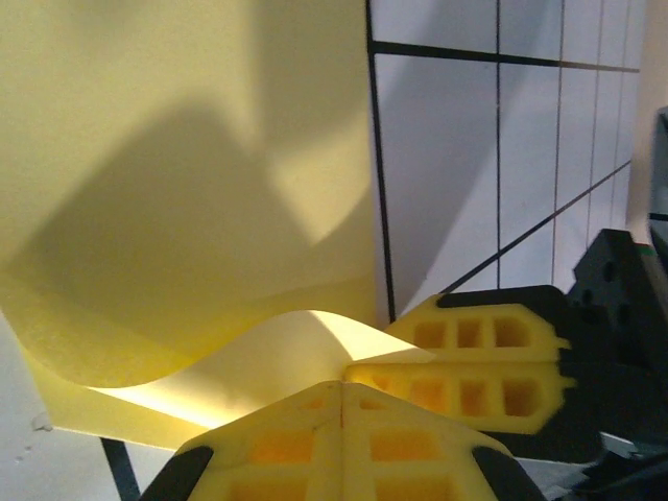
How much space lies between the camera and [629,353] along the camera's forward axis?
0.114 meters

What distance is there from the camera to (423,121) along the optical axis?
0.518 ft

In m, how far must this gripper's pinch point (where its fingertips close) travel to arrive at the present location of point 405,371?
0.036

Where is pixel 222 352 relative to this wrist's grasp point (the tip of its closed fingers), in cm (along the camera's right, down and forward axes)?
(-2.8, -1.0, 0.8)

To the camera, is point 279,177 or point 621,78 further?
point 621,78

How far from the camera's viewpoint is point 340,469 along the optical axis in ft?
0.197

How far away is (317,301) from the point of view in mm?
127

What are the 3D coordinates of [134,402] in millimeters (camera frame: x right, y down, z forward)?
(-43, 32, 89)

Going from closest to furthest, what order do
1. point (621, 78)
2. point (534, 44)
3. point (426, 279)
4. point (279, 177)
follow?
point (279, 177) → point (426, 279) → point (534, 44) → point (621, 78)

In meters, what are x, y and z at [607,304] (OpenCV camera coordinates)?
(0.086, 0.016, 0.127)

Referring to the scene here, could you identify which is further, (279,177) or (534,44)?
(534,44)

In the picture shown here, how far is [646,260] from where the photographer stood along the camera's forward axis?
0.129 m

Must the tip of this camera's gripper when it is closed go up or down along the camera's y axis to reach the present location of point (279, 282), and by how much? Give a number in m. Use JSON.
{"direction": "up", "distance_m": 0.026}

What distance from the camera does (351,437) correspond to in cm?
6.7

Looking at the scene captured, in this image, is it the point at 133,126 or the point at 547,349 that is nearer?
the point at 133,126

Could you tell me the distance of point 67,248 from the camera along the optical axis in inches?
3.02

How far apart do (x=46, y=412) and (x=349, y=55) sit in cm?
11.8

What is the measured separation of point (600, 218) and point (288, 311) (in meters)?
0.403

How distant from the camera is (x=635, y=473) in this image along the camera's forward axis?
4.13 inches

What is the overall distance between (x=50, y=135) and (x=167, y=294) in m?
0.038

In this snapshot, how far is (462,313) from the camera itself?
132 mm

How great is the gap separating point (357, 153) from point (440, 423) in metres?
0.087

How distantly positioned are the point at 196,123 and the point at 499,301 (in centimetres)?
10.3

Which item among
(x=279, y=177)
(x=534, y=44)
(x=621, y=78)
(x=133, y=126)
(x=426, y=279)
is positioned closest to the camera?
(x=133, y=126)

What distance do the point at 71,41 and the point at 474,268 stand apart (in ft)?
0.602

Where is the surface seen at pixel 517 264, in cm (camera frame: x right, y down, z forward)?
(11.2, 0.7, 25.0)

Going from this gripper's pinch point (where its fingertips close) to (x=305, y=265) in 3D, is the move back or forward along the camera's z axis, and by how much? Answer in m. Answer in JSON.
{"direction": "forward", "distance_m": 0.028}
